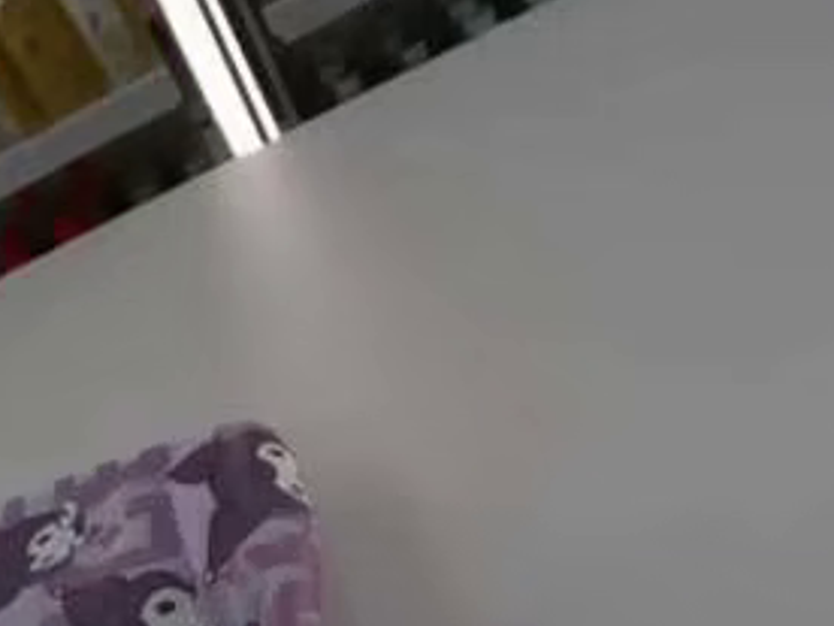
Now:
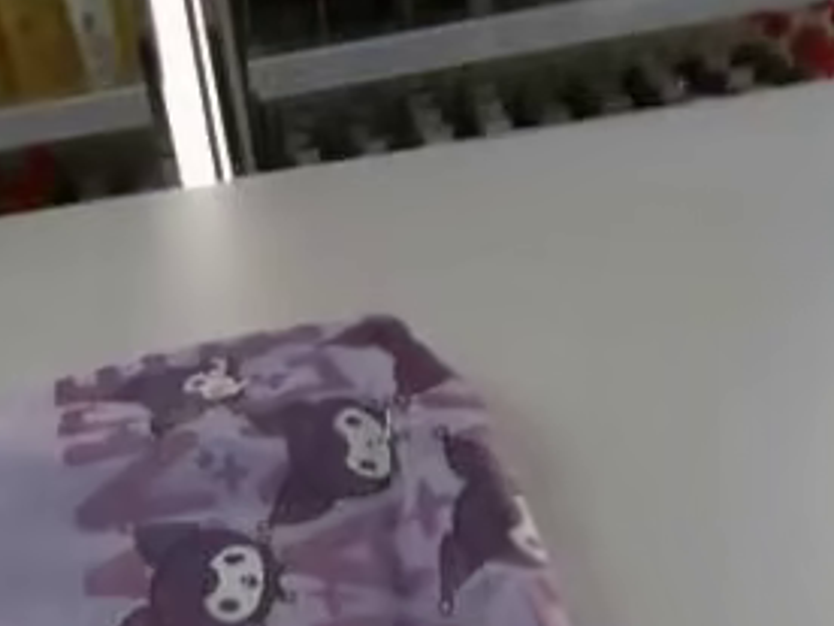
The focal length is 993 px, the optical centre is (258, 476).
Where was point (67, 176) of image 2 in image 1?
[115, 181]
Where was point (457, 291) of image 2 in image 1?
[582, 174]
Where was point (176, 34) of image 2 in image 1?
[184, 3]
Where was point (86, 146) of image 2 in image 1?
[124, 145]
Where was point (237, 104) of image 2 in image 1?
[262, 54]
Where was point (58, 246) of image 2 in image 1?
[131, 255]
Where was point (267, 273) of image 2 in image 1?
[360, 218]
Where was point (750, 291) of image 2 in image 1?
out of view
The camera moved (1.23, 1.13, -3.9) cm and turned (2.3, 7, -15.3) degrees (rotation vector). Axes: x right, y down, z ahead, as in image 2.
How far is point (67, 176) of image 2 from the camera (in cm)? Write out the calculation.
Match in image 1: (115, 181)
Lens distortion: small
Without the rotation = (115, 181) rotated by (-2.3, -7, 15.3) degrees = (72, 174)
Parallax in x = 72 − 67 = 5 px, too small to triangulate
Depth ≈ 126.1 cm
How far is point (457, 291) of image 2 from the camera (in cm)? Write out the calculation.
Match in image 1: (582, 174)
Lens distortion: small
Without the rotation = (582, 174) rotated by (-2.3, -7, 15.3) degrees = (510, 302)
Parallax in x = 510 − 457 = 53 px
Pixels from centre = 510 − 258 = 252 px
Depth = (focal length × move right − pixels from centre × move ahead) ÷ parallax = (993 × 1.23 − 252 × (-3.9)) ÷ 53 = (1221.39 − (-982.8)) ÷ 53 = 2204.19 ÷ 53 = 41.6 cm
